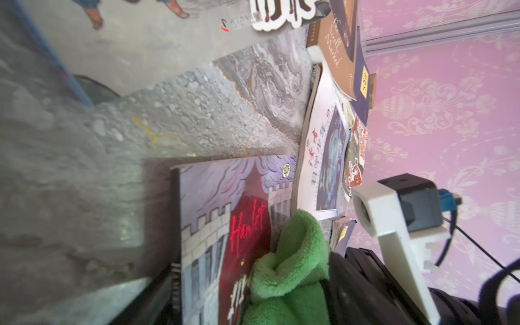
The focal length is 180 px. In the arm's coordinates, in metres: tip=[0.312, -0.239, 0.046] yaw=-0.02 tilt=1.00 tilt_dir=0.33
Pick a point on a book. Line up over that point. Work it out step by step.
Book: pixel (231, 195)
Going straight down, the gripper lands at: (222, 244)
Gap right in the image ≈ 0.012 m
Gap up in the image ≈ 0.025 m
Image right, in the arm's axes = (cos(yaw), sin(yaw)) = (cos(-0.02), sin(-0.02)) = (1.000, -0.020)
Image up, in the arm's axes = (-sin(yaw), cos(yaw)) = (0.020, 1.000)
Move = gap right * image right + gap up * image up = 0.012 * (1.000, -0.020) + 0.025 * (0.020, 1.000) = (0.013, 0.025) m
Target = tip + move = (0.312, -0.239) + (0.013, 0.025) = (0.325, -0.214) m
Distance to move = sqrt(0.013^2 + 0.025^2) = 0.028 m
Lined up before moving (within 0.02 m)? 0.028 >= 0.02, so no
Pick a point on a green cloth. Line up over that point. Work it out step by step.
Green cloth: pixel (288, 297)
Going straight down, the gripper lands at: (222, 244)
Gap right in the image ≈ 0.042 m
Gap up in the image ≈ -0.056 m
Image right, in the arm's axes = (cos(yaw), sin(yaw)) = (cos(-0.02), sin(-0.02)) = (1.000, -0.020)
Image up, in the arm's axes = (-sin(yaw), cos(yaw)) = (0.020, 1.000)
Move = gap right * image right + gap up * image up = 0.042 * (1.000, -0.020) + (-0.056) * (0.020, 1.000) = (0.041, -0.057) m
Target = tip + move = (0.312, -0.239) + (0.041, -0.057) = (0.353, -0.296) m
Distance to move = sqrt(0.041^2 + (-0.057)^2) = 0.070 m
Lined up before moving (within 0.02 m)? 0.070 >= 0.02, so no
